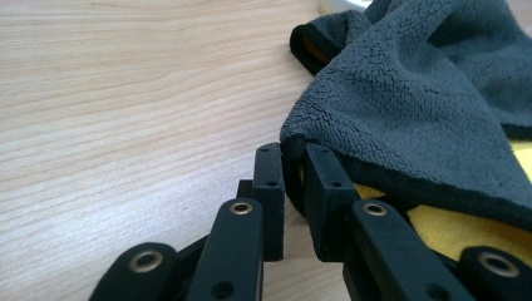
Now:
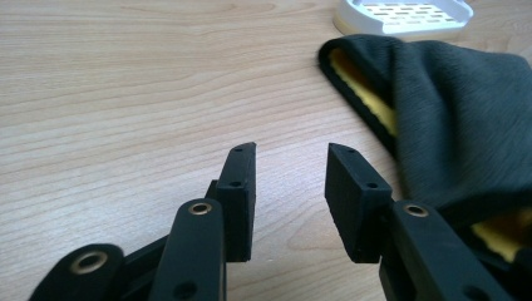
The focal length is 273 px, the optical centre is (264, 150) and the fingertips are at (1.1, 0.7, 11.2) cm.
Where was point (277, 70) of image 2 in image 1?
[258, 66]
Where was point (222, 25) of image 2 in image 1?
[200, 19]
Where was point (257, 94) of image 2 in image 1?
[237, 92]
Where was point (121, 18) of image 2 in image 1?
[90, 15]
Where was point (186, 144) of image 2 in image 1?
[159, 150]
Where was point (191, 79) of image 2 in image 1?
[166, 79]
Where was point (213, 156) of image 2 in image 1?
[188, 161]
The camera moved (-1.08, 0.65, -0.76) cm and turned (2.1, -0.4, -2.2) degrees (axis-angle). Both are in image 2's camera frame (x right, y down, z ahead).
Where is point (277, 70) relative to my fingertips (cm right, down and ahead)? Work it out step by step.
In image 1: (258, 66)
Lens distortion: small
Corrected for the turn = (258, 66) rotated by (-2.1, 0.4, 2.2) degrees = (263, 77)
Parallax in x = 263 − 277 = -14 px
Pixels from centre = 263 − 264 = -1 px
Depth = (focal length × move right − pixels from centre × move ahead) / parallax = (273 × (-1.08) − (-1) × (-0.76)) / (-14) = (-294.84 − 0.76) / (-14) = -295.6 / (-14) = 21.1 cm
Right of the camera = (x − centre x) × depth / focal length = (277 − 264) × 21.1 / 273 = 1.0 cm
Down from the camera = (y − centre y) × depth / focal length = (70 − 150) × 21.1 / 273 = -6.2 cm
Offset = (right, down, depth) − fingertips = (1.0, -6.2, 21.1) − (1.1, 0.7, 11.2) = (-0.1, -6.9, 9.9) cm
Between the fingers? no
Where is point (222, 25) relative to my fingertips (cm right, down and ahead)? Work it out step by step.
In image 1: (200, 19)
Lens distortion: small
Corrected for the turn = (200, 19) rotated by (-2.1, 0.4, 2.2) degrees = (208, 29)
Parallax in x = 208 − 222 = -14 px
Pixels from centre = 208 − 264 = -56 px
Depth = (focal length × move right − pixels from centre × move ahead) / parallax = (273 × (-1.08) − (-56) × (-0.76)) / (-14) = (-294.84 − 42.56) / (-14) = -337.4 / (-14) = 24.1 cm
Right of the camera = (x − centre x) × depth / focal length = (222 − 264) × 24.1 / 273 = -3.7 cm
Down from the camera = (y − centre y) × depth / focal length = (25 − 150) × 24.1 / 273 = -11.0 cm
Offset = (right, down, depth) − fingertips = (-3.7, -11.0, 24.1) − (1.1, 0.7, 11.2) = (-4.8, -11.7, 12.9) cm
Between the fingers? no
